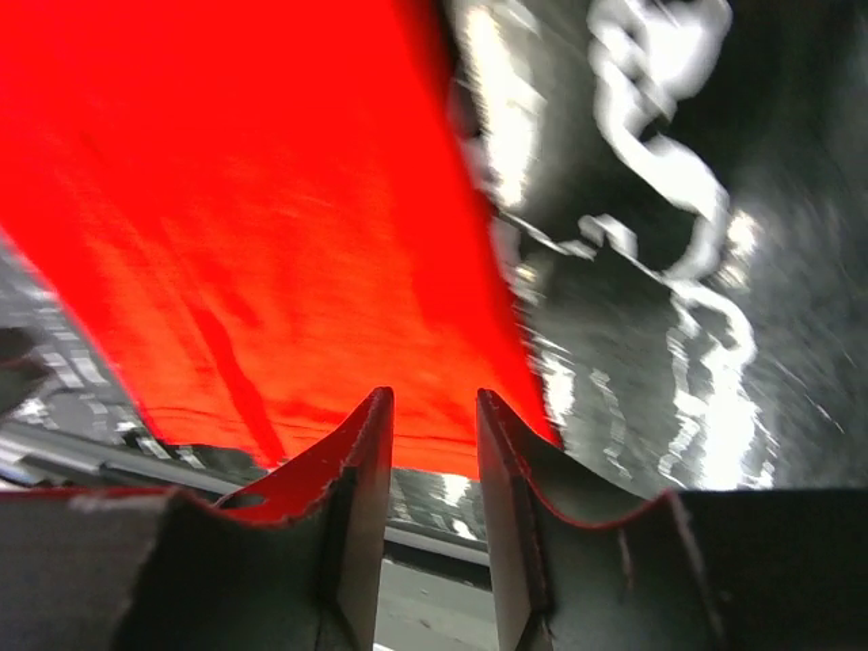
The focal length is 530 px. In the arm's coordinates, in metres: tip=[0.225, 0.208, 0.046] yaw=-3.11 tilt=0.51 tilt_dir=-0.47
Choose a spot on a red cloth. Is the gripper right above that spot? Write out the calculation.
Red cloth: pixel (236, 183)
Where the gripper would land: (480, 333)
Error right in the picture ≈ -0.088 m
Error up in the picture ≈ 0.039 m
Picture right, in the arm's axes = (cos(yaw), sin(yaw)) = (cos(-3.11), sin(-3.11)) = (-1.000, -0.032)
Picture up, in the arm's axes = (-sin(yaw), cos(yaw)) = (0.032, -1.000)
Move = error right × picture right + error up × picture up = -0.088 × (-1.000, -0.032) + 0.039 × (0.032, -1.000) = (0.089, -0.036) m
Goal = tip + move = (0.225, 0.208) + (0.089, -0.036) = (0.314, 0.172) m
Length of the move = √(0.089² + (-0.036)²) = 0.096 m
Lined up (within 0.02 m)? 0.096 ≥ 0.02, so no
